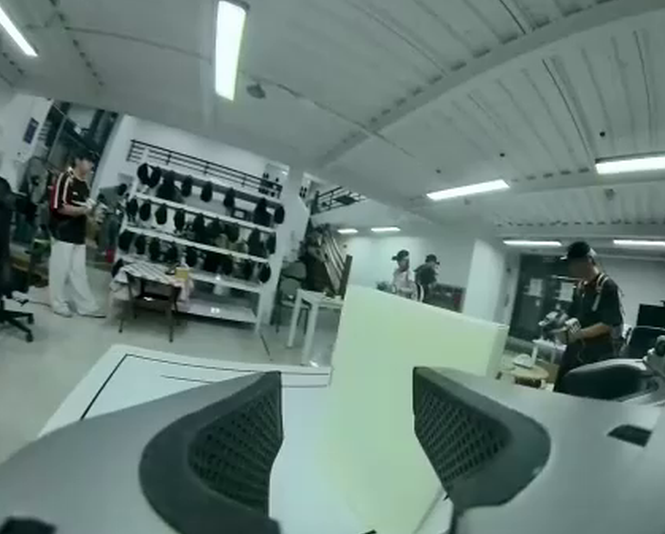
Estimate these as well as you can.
Input: depth check: point (303, 83) beyond point (530, 85)?
Output: yes
Input: From where this photo was taken, how far away is point (548, 347)? Round it.
Output: approximately 2.4m
Input: Point (238, 226) closer than 2m to the lens?
Output: no
Input: Which sits closer to the camera, point (500, 304) or point (273, 145), in this frame?
Output: point (273, 145)
Input: What distance separates point (194, 221) from the camera? Round it.
Output: approximately 2.8m
Input: Can you estimate how far point (548, 347) is from point (303, 83)? Round it.
Output: approximately 4.3m
